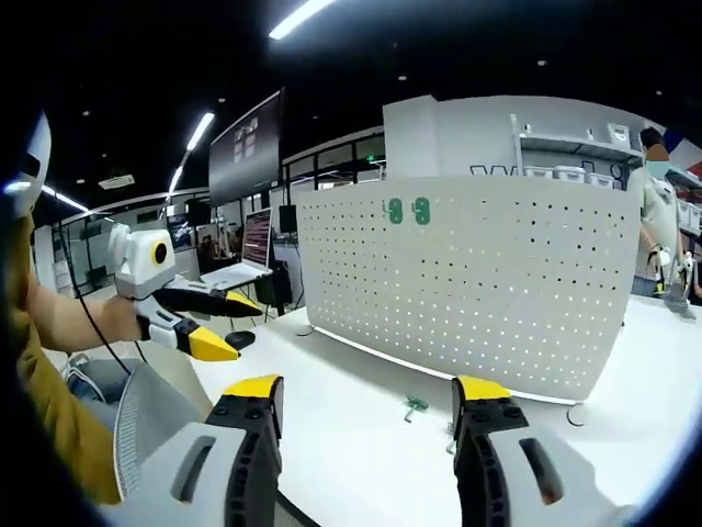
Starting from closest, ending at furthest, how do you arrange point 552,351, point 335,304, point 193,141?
point 552,351
point 335,304
point 193,141

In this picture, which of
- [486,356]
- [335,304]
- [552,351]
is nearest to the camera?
[552,351]

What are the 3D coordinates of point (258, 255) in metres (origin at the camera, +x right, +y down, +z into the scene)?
(-0.438, -0.063, 0.891)

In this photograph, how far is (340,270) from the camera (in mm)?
515

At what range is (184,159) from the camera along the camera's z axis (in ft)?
9.856

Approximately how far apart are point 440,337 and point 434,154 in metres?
2.643

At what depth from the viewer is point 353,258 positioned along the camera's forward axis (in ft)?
1.580

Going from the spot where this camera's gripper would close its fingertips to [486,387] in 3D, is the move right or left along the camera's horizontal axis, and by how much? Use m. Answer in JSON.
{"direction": "right", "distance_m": 0.041}

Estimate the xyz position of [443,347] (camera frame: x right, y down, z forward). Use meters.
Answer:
(0.148, 0.143, 0.397)

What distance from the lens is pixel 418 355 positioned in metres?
0.435

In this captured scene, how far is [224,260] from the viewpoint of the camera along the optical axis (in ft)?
10.863

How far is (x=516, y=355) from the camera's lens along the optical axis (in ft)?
1.014

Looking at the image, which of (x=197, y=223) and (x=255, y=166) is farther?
(x=197, y=223)

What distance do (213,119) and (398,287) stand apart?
352.5cm

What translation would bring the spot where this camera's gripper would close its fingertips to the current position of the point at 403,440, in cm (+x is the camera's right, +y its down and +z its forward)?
(4.7, 19.8, 14.7)

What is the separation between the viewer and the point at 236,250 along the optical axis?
4429 millimetres

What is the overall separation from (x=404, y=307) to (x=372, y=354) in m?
0.156

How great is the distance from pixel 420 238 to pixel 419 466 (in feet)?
1.162

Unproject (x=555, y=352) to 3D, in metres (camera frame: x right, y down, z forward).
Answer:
(0.311, 0.134, 0.262)

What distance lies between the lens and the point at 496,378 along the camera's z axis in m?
0.338

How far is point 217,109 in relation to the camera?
2002 millimetres

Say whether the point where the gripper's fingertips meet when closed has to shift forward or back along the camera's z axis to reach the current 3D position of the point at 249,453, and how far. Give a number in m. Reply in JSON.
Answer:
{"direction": "back", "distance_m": 0.083}

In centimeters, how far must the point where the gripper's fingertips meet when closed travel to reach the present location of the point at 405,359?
36.6

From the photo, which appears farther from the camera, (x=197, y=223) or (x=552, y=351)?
(x=197, y=223)

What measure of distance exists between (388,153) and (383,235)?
9.276 feet

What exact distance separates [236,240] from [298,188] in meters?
1.840

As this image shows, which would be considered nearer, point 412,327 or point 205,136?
point 412,327
